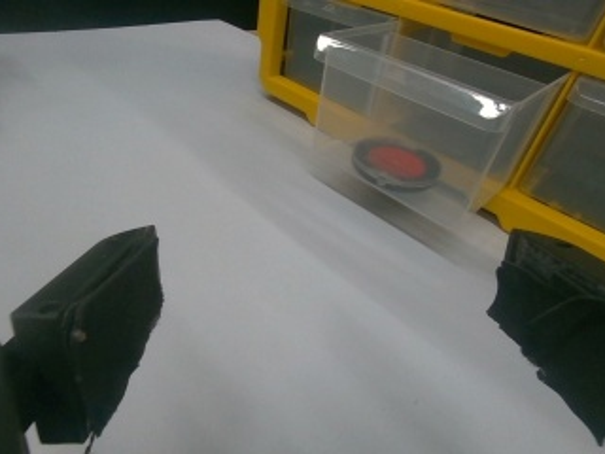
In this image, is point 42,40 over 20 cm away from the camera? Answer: yes
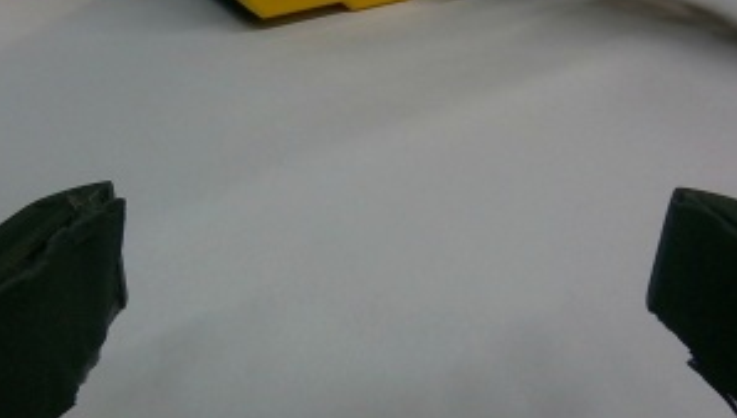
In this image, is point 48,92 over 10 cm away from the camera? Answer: yes
